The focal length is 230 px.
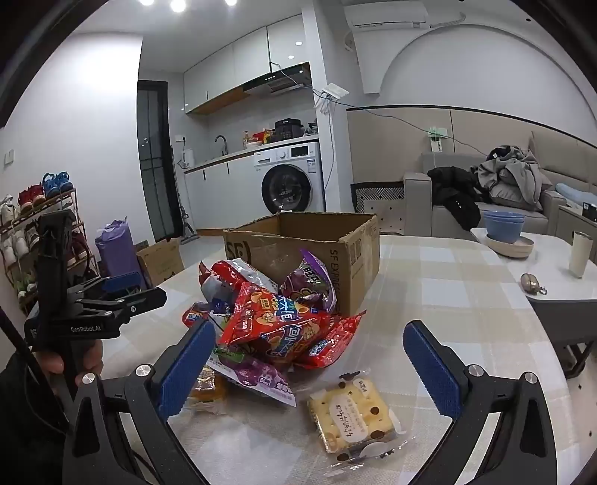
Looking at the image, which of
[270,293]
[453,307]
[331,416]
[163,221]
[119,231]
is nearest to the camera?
[331,416]

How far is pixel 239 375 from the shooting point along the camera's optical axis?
165mm

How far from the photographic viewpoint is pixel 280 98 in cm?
255.8

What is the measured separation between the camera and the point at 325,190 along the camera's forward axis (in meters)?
2.444

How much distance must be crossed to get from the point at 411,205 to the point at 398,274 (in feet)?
5.702

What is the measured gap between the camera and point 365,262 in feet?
1.080

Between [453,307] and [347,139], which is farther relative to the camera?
[347,139]

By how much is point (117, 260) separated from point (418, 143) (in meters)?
3.253

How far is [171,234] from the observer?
285.9 cm

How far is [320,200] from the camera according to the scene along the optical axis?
8.175 feet

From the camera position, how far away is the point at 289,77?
2.108 meters

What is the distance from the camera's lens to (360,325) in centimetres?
28.6

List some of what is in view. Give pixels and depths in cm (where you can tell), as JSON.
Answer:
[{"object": "red bag", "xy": [275, 329], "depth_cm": 17.4}, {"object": "cracker pack", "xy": [351, 417], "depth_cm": 15.6}, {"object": "open box", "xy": [317, 239]}]

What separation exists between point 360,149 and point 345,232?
2.691 m

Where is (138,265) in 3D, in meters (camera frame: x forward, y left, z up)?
(1.398, 1.312, -0.058)

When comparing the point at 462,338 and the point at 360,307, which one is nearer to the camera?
the point at 462,338

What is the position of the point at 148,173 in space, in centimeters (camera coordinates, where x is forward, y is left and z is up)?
(233.5, 213.0, 112.1)

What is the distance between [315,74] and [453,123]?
5.670 ft
